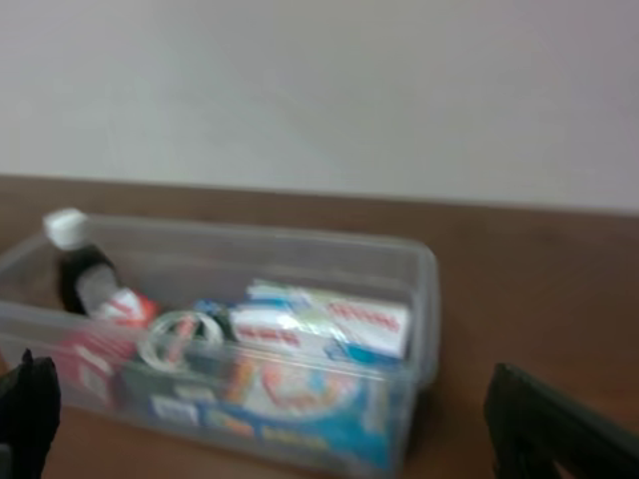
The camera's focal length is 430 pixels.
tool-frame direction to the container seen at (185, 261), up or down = down
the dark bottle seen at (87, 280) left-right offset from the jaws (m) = left by 0.16
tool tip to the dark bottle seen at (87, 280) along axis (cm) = 24
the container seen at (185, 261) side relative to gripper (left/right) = left
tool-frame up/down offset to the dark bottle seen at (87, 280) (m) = down by 0.11
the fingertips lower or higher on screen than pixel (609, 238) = lower
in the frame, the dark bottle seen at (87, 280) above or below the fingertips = above
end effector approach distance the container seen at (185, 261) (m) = 0.26
